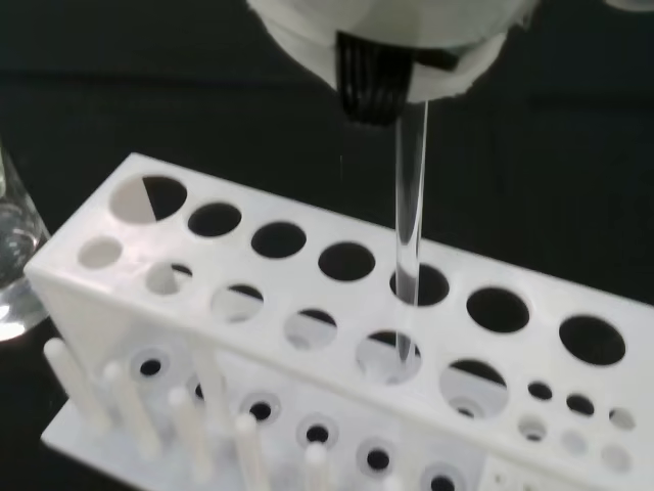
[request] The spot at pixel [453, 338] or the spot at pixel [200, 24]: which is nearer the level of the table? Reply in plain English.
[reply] It's the spot at pixel [200, 24].
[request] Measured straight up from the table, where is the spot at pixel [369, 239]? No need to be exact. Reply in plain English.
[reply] It's 9 cm up.
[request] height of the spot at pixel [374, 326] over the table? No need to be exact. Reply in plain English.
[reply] Its height is 9 cm.
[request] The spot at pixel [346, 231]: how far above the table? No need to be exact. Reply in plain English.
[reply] It's 9 cm up.
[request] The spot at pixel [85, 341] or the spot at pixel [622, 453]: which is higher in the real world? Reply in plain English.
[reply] The spot at pixel [622, 453] is higher.
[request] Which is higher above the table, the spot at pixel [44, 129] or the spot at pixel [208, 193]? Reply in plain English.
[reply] It's the spot at pixel [208, 193].
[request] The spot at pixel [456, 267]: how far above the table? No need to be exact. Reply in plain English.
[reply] It's 9 cm up.
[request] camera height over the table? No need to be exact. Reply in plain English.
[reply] It's 27 cm up.
